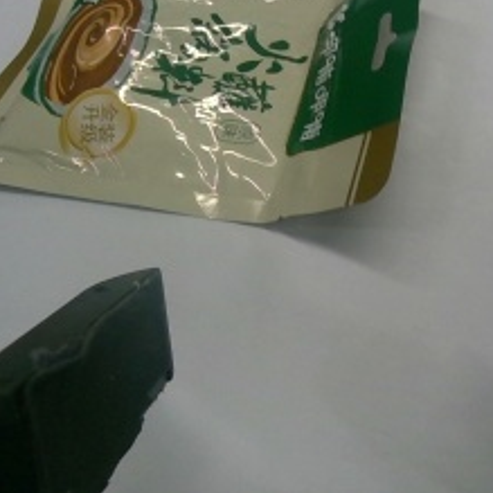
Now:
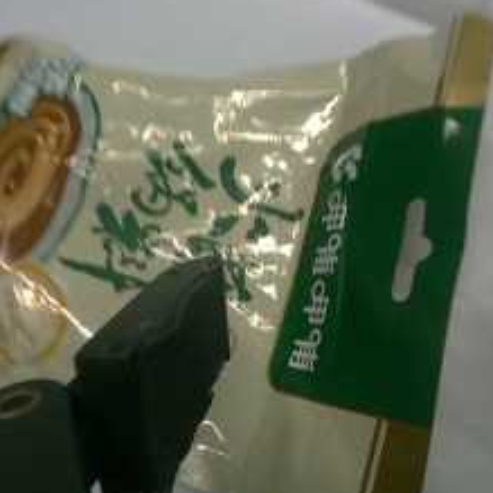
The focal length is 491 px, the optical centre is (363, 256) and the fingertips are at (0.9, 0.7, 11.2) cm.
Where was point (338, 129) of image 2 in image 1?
[330, 5]
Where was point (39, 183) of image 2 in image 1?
[111, 41]
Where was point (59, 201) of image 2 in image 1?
[127, 51]
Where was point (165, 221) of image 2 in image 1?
[206, 64]
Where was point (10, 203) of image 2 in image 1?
[91, 51]
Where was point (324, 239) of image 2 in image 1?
[323, 62]
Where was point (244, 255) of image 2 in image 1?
[265, 81]
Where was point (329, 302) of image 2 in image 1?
[329, 94]
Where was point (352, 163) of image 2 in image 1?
[341, 13]
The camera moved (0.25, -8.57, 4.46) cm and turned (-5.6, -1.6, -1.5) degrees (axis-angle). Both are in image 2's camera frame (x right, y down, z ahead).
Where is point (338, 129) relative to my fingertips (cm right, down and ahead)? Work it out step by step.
In image 1: (330, 5)
Lens distortion: small
Without the rotation = (330, 5) rotated by (5.6, 1.6, 1.5) degrees = (350, -59)
Shift in y = -59 - 129 = -188 px
Pixels from centre = -59 - 256 = -315 px
Depth = (focal length * move down - pixels from centre * move ahead) / shift = (491 * (-8.57) - (-315) * 4.46) / (-188) = (-4207.87 - (-1404.9)) / (-188) = -2802.97 / (-188) = 14.9 cm
Right of the camera = (x - centre x) * depth / focal length = (338 - 363) * 14.9 / 491 = -0.8 cm
Down from the camera = (y - centre y) * depth / focal length = (129 - 256) * 14.9 / 491 = -3.9 cm
Offset = (right, down, depth) - fingertips = (-0.8, -3.9, 14.9) - (0.9, 0.7, 11.2) = (-1.7, -4.6, 3.7) cm
Would the fingertips close on that exact spot? no
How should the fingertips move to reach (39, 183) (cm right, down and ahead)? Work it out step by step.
In image 1: (111, 41)
Lens distortion: small
Without the rotation = (111, 41) rotated by (5.6, 1.6, 1.5) degrees = (123, -22)
Shift in y = -22 - 183 = -205 px
Pixels from centre = -22 - 256 = -278 px
Depth = (focal length * move down - pixels from centre * move ahead) / shift = (491 * (-8.57) - (-278) * 4.46) / (-205) = (-4207.87 - (-1239.88)) / (-205) = -2967.99 / (-205) = 14.5 cm
Right of the camera = (x - centre x) * depth / focal length = (39 - 363) * 14.5 / 491 = -9.6 cm
Down from the camera = (y - centre y) * depth / focal length = (183 - 256) * 14.5 / 491 = -2.2 cm
Offset = (right, down, depth) - fingertips = (-9.6, -2.2, 14.5) - (0.9, 0.7, 11.2) = (-10.5, -2.9, 3.3) cm
Would the fingertips close on that exact spot? no
